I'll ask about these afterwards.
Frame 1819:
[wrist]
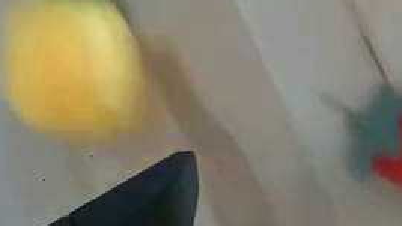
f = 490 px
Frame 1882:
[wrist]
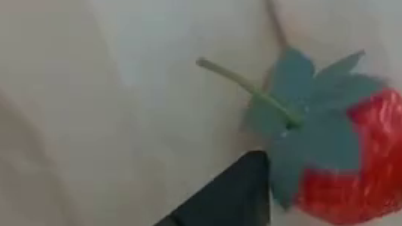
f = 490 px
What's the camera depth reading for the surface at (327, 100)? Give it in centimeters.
10.7 centimeters

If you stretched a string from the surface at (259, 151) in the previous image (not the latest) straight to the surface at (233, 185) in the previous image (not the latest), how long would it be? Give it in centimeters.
1.7 centimeters

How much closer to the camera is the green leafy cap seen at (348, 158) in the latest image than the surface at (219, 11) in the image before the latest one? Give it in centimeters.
10.3 centimeters

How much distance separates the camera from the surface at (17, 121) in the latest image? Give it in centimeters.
12.8 centimeters

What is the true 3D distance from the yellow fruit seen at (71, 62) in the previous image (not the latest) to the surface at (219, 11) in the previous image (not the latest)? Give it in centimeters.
6.0 centimeters

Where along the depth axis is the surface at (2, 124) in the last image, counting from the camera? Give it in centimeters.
12.9 centimeters

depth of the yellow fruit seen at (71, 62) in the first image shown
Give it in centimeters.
18.0 centimeters

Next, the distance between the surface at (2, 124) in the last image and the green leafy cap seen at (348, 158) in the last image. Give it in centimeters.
8.2 centimeters

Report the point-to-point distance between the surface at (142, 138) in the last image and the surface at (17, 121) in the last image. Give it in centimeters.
3.0 centimeters

